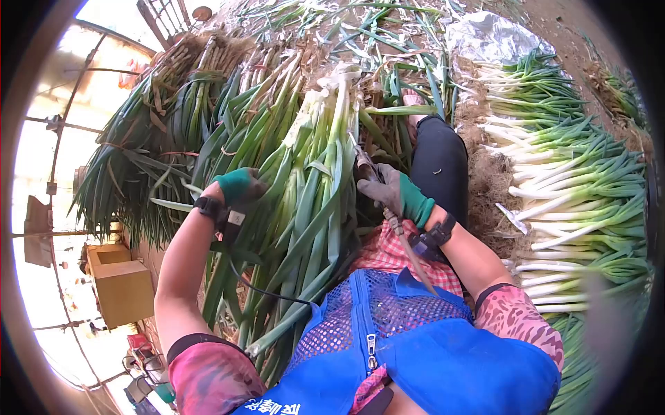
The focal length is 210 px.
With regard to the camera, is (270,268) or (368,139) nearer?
(270,268)

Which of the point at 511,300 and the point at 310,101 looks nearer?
the point at 511,300

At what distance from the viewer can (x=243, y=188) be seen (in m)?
0.362

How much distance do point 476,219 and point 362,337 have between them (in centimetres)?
63.6

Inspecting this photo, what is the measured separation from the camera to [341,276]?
16.00 inches

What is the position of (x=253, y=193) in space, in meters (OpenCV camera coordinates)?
(-0.157, -0.037, 0.380)

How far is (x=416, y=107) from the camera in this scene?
571mm

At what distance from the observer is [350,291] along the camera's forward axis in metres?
0.336

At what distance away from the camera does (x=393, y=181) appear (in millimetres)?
370

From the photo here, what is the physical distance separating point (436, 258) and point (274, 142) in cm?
56.2

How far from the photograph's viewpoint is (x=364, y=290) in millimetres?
327

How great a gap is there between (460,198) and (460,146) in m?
0.110

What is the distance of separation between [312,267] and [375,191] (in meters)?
0.180

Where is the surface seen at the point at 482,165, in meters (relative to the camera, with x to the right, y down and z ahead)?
(0.489, -0.160, 0.584)

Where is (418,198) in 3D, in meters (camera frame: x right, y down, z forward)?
(0.142, -0.025, 0.351)

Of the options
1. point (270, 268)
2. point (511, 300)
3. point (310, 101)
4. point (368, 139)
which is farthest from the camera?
point (368, 139)

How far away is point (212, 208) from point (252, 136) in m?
0.361

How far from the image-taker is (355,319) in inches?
9.44

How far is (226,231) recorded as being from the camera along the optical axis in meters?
0.331

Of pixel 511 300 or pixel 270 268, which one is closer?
pixel 511 300

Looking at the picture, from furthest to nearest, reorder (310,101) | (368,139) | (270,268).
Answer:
(368,139)
(310,101)
(270,268)

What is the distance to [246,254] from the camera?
1.289 ft

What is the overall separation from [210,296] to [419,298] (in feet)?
1.111
